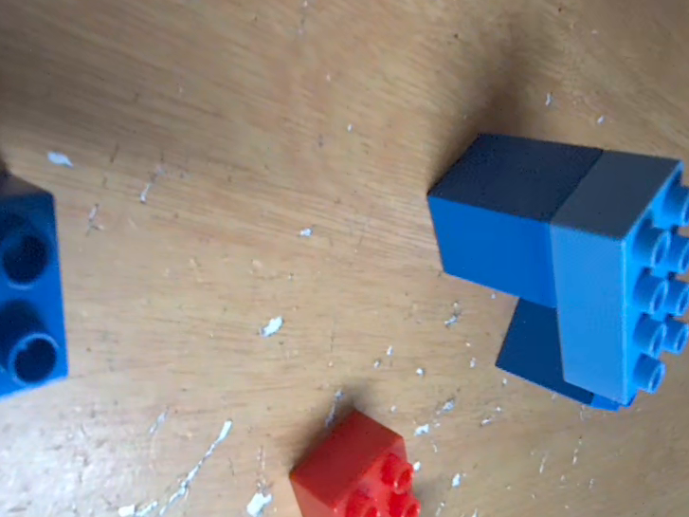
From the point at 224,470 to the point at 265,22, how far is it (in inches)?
4.37

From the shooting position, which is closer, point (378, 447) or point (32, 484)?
point (32, 484)

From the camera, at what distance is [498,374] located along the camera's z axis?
289mm

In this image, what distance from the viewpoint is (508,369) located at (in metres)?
0.28

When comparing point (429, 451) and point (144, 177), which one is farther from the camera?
point (429, 451)

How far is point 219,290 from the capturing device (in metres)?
0.16

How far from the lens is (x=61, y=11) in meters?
0.11

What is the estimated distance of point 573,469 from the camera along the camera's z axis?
1.314 feet

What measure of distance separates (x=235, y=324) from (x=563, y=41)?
0.16m

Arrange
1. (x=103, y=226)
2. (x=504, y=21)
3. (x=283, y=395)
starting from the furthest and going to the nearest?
1. (x=504, y=21)
2. (x=283, y=395)
3. (x=103, y=226)

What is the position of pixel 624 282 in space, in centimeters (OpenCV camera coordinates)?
(7.1, 0.7, 18.8)

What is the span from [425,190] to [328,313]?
0.05m

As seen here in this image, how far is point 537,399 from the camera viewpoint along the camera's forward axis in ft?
1.09

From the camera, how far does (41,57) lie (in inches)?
4.31

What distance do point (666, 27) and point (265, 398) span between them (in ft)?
0.81

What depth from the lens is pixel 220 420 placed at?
0.17 metres

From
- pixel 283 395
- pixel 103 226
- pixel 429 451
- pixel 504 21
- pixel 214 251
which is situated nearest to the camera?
pixel 103 226

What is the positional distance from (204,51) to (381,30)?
58mm

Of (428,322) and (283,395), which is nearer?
(283,395)

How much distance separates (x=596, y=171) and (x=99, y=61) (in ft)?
0.47

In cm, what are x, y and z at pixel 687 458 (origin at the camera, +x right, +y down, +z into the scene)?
(27.9, 16.1, 60.3)

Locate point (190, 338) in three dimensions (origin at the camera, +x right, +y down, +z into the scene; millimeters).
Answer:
(-38, 19, 153)

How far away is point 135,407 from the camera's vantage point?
0.475ft
